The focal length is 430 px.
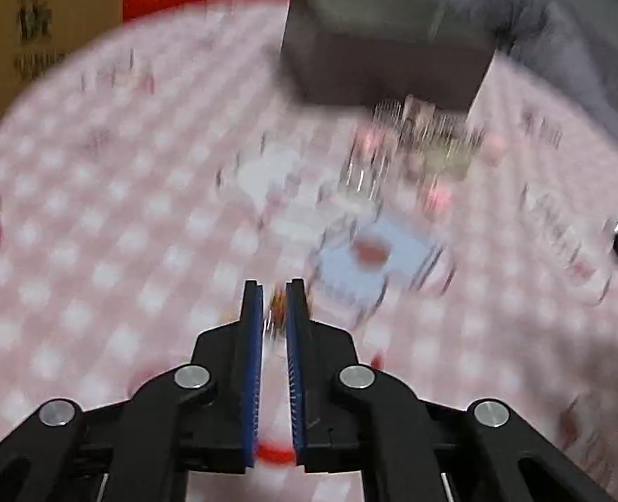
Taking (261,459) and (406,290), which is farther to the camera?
(406,290)

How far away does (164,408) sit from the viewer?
0.241ft

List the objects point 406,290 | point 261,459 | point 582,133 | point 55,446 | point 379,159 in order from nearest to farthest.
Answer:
1. point 55,446
2. point 261,459
3. point 406,290
4. point 379,159
5. point 582,133

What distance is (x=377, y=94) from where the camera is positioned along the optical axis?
287 mm

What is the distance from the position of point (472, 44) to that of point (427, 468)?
0.958 ft

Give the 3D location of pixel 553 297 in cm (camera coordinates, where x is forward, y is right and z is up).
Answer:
(22.9, 14.5, -3.2)

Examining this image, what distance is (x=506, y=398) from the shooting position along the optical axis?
18.3 cm

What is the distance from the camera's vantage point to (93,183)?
20.8cm

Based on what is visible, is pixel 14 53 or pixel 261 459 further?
pixel 14 53

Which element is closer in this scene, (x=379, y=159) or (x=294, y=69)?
(x=379, y=159)

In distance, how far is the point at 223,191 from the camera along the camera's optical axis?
0.740 feet

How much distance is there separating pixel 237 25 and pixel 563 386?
372 millimetres

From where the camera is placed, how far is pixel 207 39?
12.65 inches

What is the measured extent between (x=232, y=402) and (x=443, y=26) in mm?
361

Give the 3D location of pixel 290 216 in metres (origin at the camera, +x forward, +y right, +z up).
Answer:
(0.225, -0.009, 0.018)

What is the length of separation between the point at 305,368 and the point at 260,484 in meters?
0.09

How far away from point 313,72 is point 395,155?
76mm

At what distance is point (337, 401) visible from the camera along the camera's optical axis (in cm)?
8.1

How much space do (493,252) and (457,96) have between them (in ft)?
0.45

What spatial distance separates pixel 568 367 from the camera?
0.654 ft

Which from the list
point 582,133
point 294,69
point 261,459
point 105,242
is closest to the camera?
point 261,459

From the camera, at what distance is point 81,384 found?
0.15m

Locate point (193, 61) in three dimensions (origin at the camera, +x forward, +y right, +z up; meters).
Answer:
(0.299, -0.087, 0.142)
